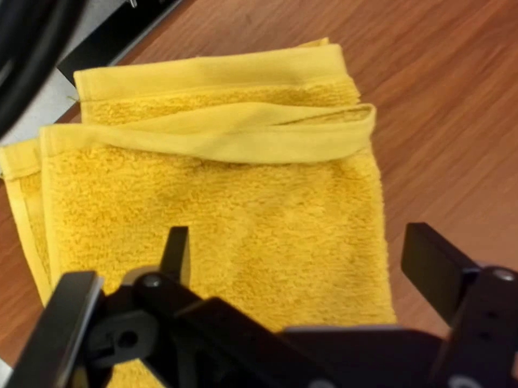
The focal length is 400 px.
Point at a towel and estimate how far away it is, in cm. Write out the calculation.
Pixel: (230, 215)
Opposite edges: (12, 213), (380, 178)
Size in pixels = sqrt((380 - 12)^2 + (213 - 178)^2) = 370 px
Actual size ≈ 18.4 cm
Distance from the camera = focal length * actual size / size in pixels = 400 * 18.4 / 370 = 19.9 cm
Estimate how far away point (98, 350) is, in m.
0.105
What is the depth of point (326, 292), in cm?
20.9
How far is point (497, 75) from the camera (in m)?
0.216
